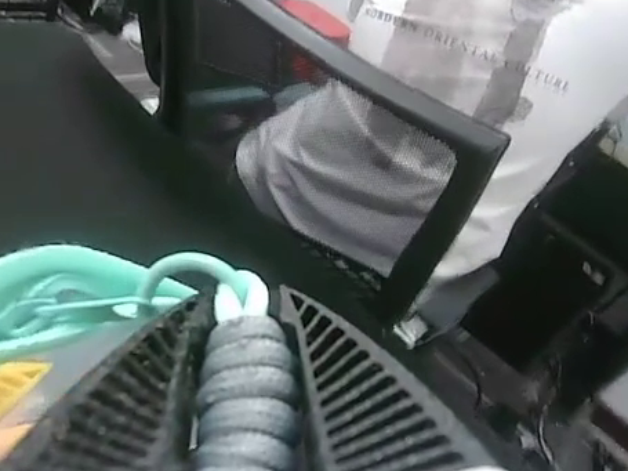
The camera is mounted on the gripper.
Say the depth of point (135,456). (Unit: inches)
It's 3.4 in away.
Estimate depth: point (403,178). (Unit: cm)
The camera is 64.2 cm from point (403,178).
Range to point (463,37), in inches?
Close to 25.9 in.
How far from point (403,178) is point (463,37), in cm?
Around 16.5 cm.
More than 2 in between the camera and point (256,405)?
Yes
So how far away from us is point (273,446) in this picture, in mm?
Somewhere near 101 mm.
